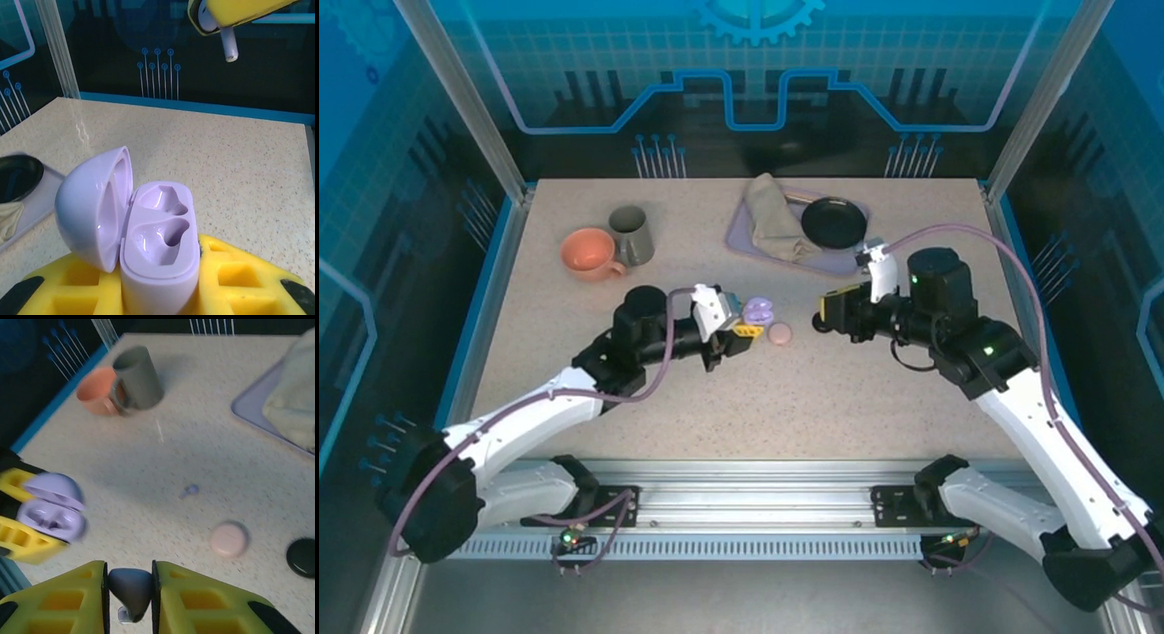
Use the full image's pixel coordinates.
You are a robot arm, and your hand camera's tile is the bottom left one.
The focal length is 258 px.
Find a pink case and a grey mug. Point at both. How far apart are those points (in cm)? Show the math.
Pink case: pixel (228, 539), depth ≈ 35.5 cm
Grey mug: pixel (138, 378), depth ≈ 52.1 cm
Difference in the image plane ≈ 31.1 cm
Depth difference = 52.1 − 35.5 = 16.6 cm
Straight-line distance = √(difference in the image plane² + depth difference²) = √(31.1² + 16.6²) = 35.3 cm
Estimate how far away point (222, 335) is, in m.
0.62
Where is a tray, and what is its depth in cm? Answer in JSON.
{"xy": [247, 407], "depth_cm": 47.4}
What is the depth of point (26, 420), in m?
0.79
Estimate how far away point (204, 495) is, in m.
0.42
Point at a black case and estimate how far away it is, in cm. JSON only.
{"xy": [309, 556], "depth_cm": 30.5}
